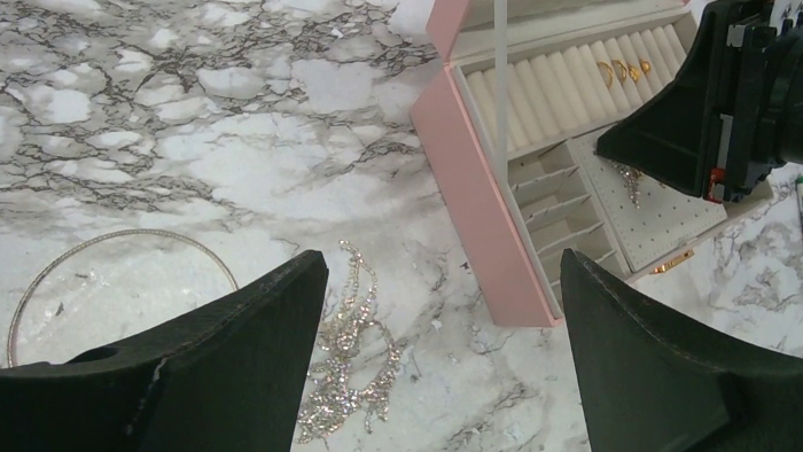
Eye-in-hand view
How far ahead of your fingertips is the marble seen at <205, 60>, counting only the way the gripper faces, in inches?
approximately 7.8 in
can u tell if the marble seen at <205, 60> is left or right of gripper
left
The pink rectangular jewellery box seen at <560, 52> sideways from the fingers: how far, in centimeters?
right 7.7 cm
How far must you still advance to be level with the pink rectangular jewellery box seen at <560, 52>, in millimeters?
approximately 226 mm
